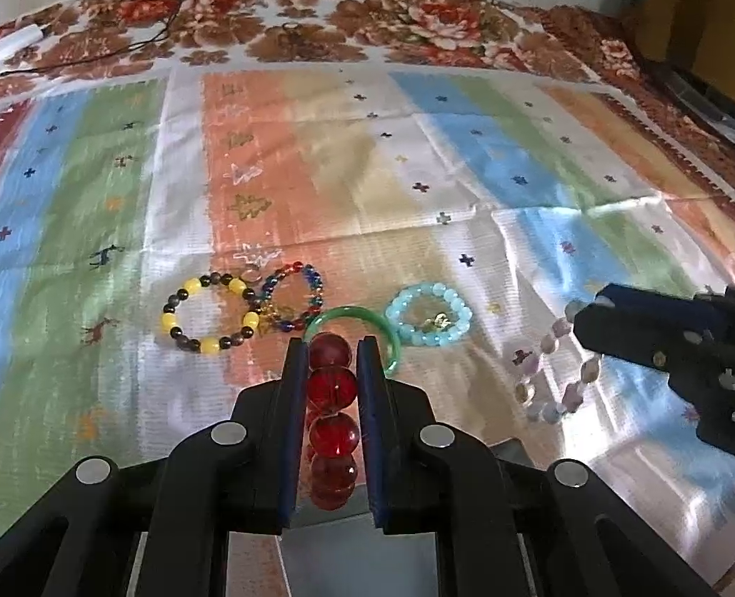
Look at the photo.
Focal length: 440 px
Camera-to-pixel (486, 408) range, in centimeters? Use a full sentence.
Pixel (486, 408) has a depth from the camera of 31.7cm.
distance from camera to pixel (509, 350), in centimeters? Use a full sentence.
The photo places pixel (509, 350) at a depth of 35.5cm.
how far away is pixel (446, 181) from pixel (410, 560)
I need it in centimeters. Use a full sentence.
The distance from pixel (410, 560) to pixel (446, 181) is 40.2cm.
